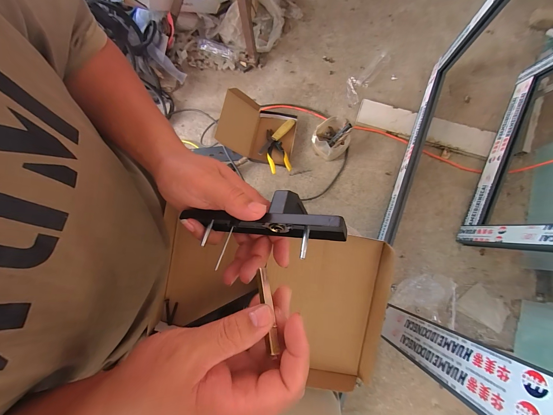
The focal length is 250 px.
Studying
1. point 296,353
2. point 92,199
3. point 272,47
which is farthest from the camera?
point 272,47

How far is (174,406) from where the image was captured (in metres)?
0.159

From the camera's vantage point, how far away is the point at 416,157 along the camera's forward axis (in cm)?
83.4

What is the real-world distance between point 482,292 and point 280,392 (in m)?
0.936

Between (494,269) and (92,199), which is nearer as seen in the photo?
(92,199)

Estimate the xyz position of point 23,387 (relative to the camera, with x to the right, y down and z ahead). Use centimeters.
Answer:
(-21.0, 14.9, 20.8)

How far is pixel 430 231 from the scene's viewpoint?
0.849 m

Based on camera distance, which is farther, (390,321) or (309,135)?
(309,135)

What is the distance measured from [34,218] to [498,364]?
482 millimetres

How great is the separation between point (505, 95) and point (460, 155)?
33.2 centimetres

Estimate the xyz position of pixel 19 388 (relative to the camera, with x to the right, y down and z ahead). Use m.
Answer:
(-0.211, 0.148, 0.205)

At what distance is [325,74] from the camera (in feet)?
3.277

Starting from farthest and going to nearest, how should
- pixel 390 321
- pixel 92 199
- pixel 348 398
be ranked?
pixel 348 398 > pixel 390 321 > pixel 92 199

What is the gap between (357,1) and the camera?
107.2cm

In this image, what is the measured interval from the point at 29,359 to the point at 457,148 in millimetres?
1148

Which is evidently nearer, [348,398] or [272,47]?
[348,398]

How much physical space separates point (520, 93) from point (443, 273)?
708mm

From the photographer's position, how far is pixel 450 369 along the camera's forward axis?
0.345 m

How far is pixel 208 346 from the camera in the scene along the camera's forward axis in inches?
6.80

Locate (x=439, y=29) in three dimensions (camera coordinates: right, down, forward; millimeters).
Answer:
(692, -755, 1054)

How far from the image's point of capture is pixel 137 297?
0.310 m

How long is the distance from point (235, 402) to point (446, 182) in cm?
99.0

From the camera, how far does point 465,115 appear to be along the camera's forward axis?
0.942 m
